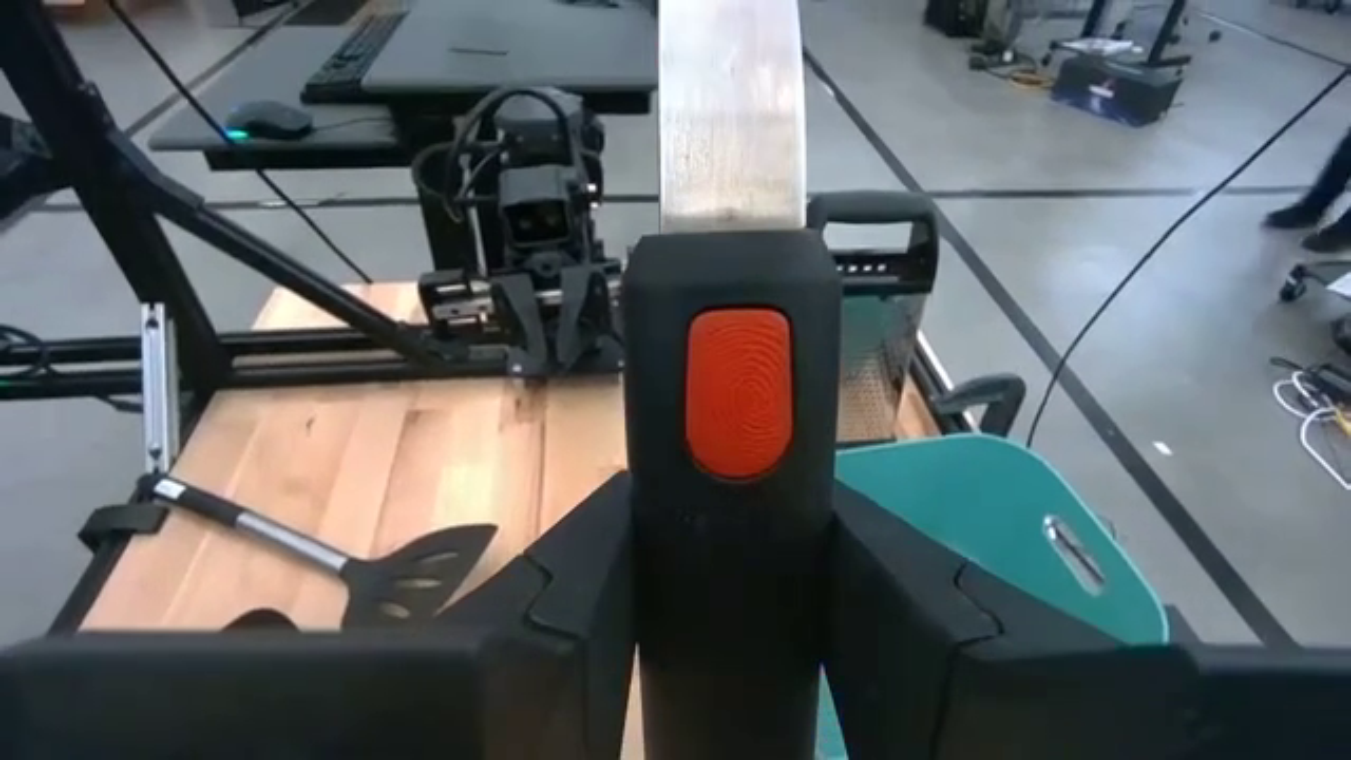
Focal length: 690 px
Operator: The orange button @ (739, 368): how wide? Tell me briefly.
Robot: 0.012 m
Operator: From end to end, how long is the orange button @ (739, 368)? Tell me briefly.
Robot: 0.020 m or so.
